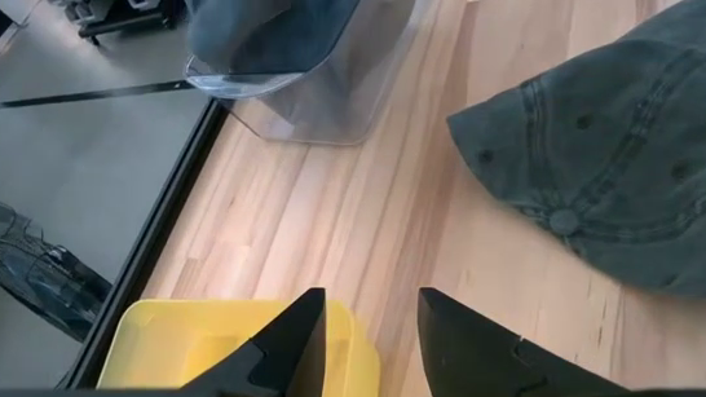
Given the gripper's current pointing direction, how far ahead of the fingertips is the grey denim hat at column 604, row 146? 16.2 centimetres.
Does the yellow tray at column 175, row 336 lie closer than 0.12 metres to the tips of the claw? No.
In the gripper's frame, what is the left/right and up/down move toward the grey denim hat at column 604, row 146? 15.4 centimetres right, 2.1 centimetres up.
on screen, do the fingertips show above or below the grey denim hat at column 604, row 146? Below.
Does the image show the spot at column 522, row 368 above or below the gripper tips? Below.
